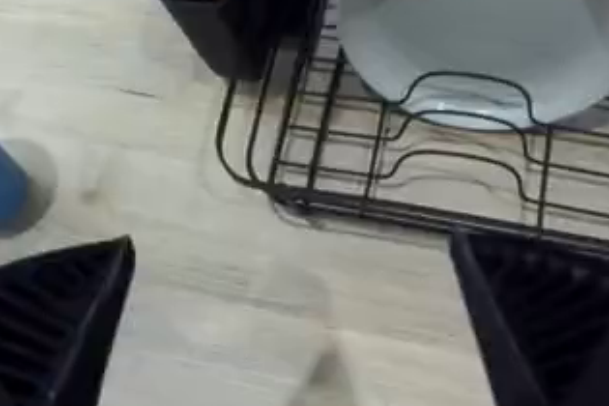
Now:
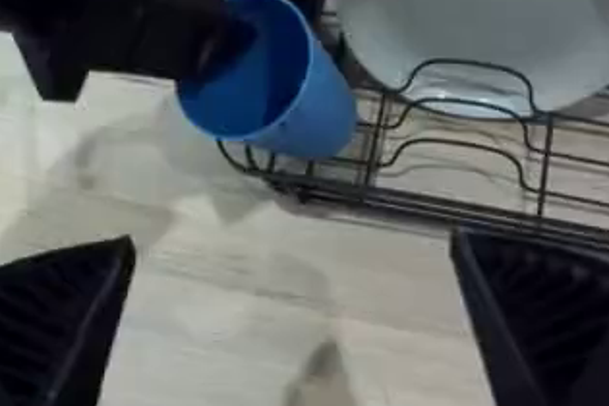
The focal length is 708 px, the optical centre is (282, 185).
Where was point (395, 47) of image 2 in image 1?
[394, 59]
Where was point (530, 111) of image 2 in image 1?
[529, 122]
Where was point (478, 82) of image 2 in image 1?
[477, 93]
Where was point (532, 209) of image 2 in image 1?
[532, 220]
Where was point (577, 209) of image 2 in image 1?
[577, 220]
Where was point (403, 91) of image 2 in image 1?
[402, 103]
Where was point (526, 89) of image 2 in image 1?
[525, 101]
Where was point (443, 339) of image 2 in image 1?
[445, 349]
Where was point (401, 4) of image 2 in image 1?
[400, 17]
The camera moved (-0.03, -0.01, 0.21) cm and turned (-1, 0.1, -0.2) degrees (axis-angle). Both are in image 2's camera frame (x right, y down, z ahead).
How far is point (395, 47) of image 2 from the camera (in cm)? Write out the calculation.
Match in image 1: (394, 59)
Lens distortion: small
Without the rotation = (394, 59) rotated by (1, -0.1, 0.2) degrees = (394, 47)
Disparity in x = 394 − 395 = -1 px, too small to triangulate
Depth by eye ≈ 45.7 cm
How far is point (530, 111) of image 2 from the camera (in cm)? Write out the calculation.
Match in image 1: (529, 122)
Lens distortion: small
Without the rotation = (529, 122) rotated by (1, -0.1, 0.2) degrees = (528, 110)
Disparity in x = 528 − 530 = -2 px, too small to triangulate
Depth by eye ≈ 45.9 cm
